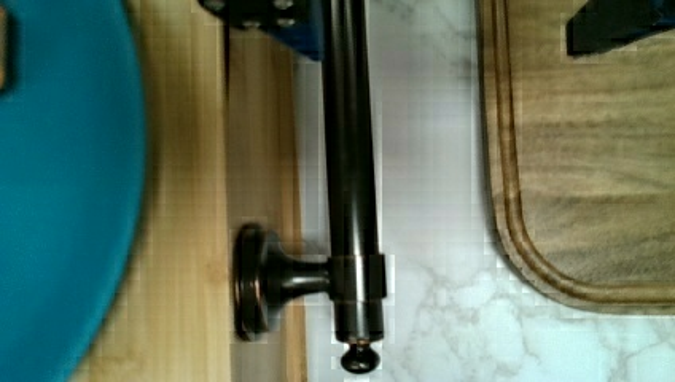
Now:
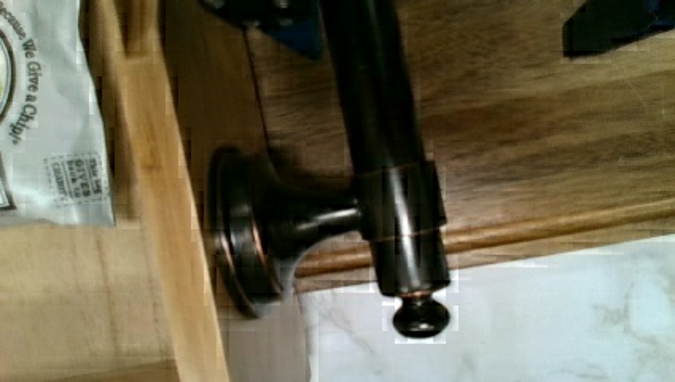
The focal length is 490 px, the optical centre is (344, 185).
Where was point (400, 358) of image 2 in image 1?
out of view
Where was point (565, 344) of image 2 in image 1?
out of view
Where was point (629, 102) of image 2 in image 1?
out of view
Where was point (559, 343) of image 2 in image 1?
out of view
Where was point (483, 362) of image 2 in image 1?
out of view
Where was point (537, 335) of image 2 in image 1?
out of view
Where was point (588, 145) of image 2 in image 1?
out of view
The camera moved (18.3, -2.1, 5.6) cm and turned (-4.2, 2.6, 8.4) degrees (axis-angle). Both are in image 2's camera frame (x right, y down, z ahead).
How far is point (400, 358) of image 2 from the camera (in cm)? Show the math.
In image 1: out of view, so can't triangulate
Estimated depth ~ 22.6 cm
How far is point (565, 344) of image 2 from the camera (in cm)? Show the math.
In image 1: out of view, so can't triangulate
Estimated depth ~ 22.0 cm
